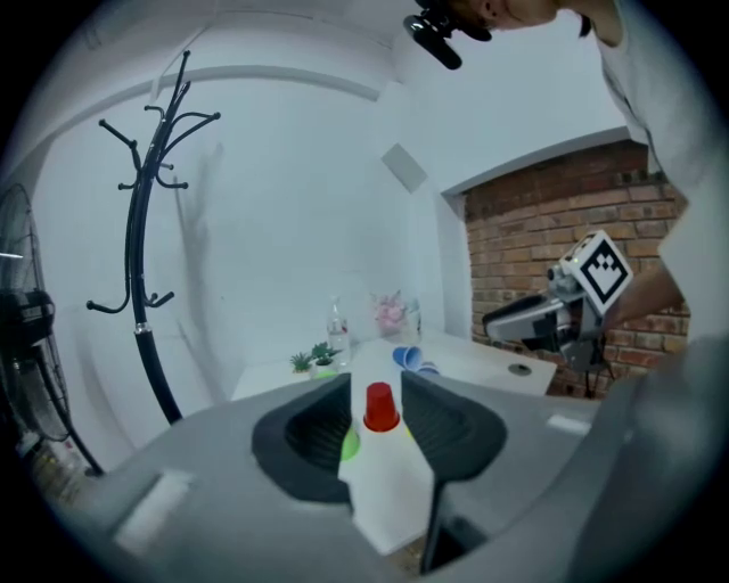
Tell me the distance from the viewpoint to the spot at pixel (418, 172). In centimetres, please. About 71.6 centimetres.
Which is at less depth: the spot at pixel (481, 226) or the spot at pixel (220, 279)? The spot at pixel (220, 279) is in front.
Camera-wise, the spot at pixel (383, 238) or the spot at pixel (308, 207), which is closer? Going with the spot at pixel (308, 207).
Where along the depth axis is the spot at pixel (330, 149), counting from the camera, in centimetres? 62.9 centimetres or so.
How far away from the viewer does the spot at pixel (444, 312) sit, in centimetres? Depth: 72.5 centimetres.
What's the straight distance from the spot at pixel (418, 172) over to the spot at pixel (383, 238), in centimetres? Around 37.6 centimetres, point to point.
